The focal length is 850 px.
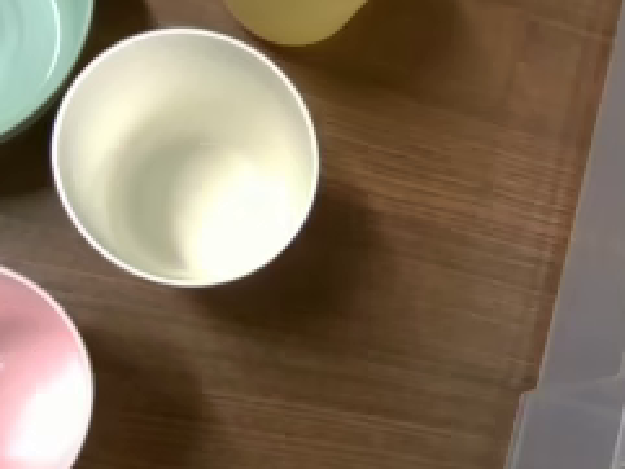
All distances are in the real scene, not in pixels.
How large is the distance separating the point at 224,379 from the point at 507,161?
0.15 metres

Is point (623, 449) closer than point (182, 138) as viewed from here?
Yes

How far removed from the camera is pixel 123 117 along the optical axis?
11.77 inches

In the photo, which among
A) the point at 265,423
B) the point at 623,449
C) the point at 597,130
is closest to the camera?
the point at 623,449

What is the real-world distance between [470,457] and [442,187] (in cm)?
11.4

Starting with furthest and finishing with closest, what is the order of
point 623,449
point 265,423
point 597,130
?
point 597,130, point 265,423, point 623,449

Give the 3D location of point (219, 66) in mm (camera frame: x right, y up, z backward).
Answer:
(-28, 54, -282)

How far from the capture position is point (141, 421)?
1.085ft

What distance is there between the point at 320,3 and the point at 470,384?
16.2 centimetres

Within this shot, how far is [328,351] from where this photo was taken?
0.34 metres

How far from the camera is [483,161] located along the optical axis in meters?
0.36

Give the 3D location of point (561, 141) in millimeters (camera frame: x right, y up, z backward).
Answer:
(110, 42, -363)

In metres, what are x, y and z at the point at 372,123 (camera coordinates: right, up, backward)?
(0.026, 0.046, -0.356)

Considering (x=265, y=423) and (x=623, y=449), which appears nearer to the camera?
(x=623, y=449)

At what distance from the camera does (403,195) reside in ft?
1.16

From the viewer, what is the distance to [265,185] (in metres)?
0.33

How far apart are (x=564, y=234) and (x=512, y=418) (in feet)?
0.27

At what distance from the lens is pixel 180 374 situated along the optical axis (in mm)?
334

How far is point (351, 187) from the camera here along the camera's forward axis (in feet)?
1.15

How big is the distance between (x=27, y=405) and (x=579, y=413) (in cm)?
19.9

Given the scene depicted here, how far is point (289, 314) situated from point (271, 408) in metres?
0.04

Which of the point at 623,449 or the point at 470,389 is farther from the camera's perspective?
the point at 470,389

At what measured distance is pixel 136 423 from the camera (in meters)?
0.33
